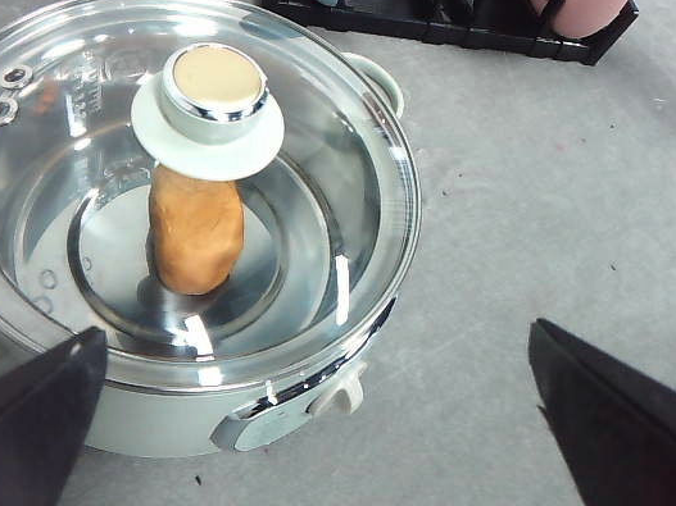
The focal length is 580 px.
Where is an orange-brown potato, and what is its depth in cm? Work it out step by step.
Pixel: (196, 229)
Edges: (150, 229), (244, 229)
Size in pixels = 244 - 150 = 94 px
True size ~ 5.3 cm
Depth = focal length * true size / size in pixels = 580 * 5.3 / 94 = 32.7 cm
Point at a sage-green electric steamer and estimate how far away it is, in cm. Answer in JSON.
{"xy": [158, 224], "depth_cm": 32.8}
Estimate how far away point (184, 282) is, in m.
0.33
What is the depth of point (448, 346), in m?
0.44
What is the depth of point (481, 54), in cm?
65.4
